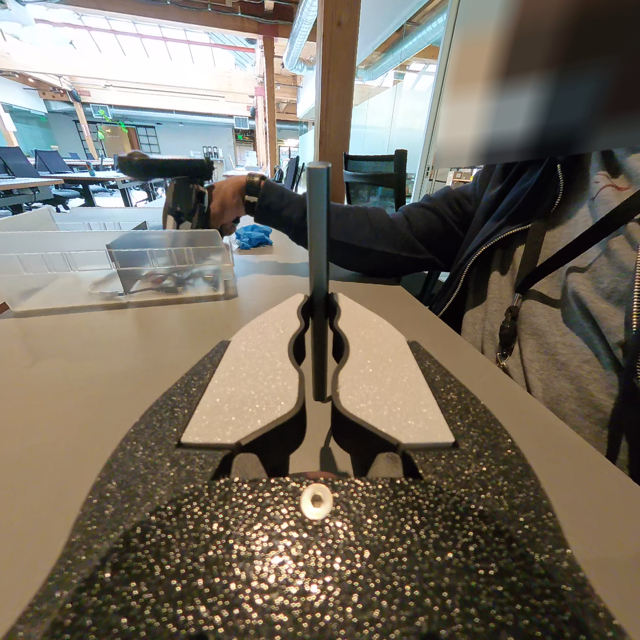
From this vantage point, how far off is the slim dark grey hub located at (318, 242)? Roughly is fine. -> It's about 4 inches away.
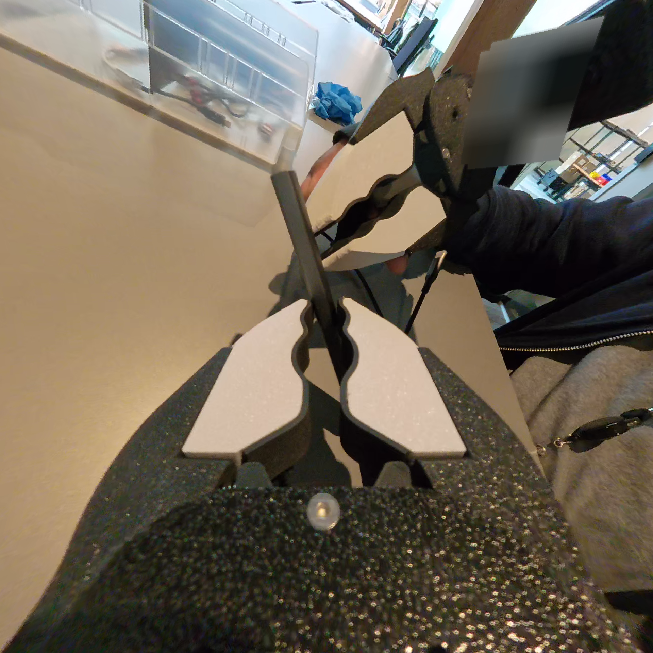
From this vantage point, how far off is point (13, 83)? Roughly is fine. -> It's about 9 inches away.
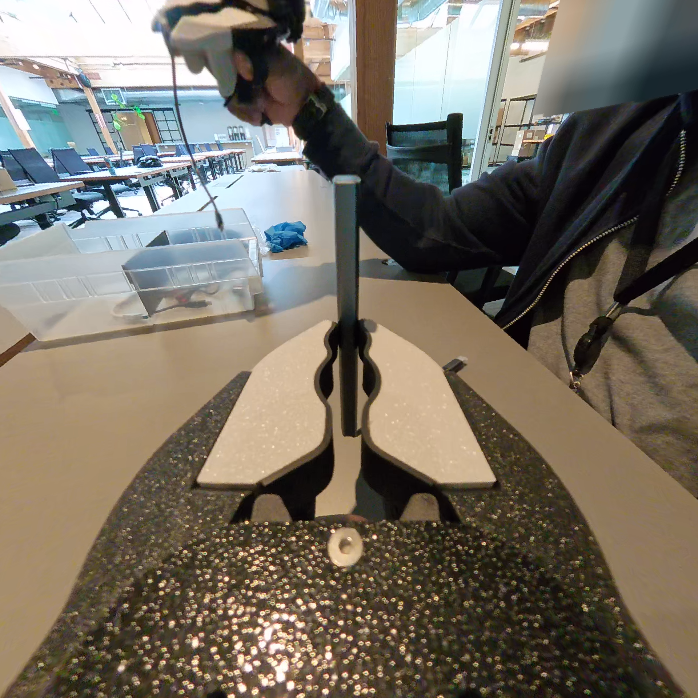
From this vantage point, how far off is the small dark connector located at (455, 363)? Roughly is fine. -> It's about 12 inches away.
